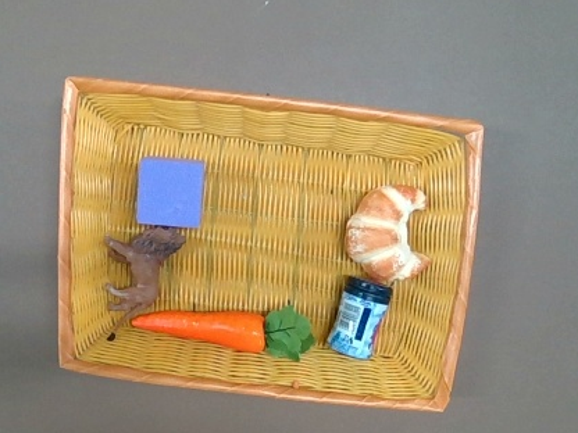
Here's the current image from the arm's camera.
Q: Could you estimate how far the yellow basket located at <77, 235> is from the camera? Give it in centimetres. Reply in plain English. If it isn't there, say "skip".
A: The depth is 50.2 cm.
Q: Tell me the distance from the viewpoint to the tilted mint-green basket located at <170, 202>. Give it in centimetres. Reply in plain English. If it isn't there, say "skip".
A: skip
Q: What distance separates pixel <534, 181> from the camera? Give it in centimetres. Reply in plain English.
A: Somewhere near 58.7 cm.
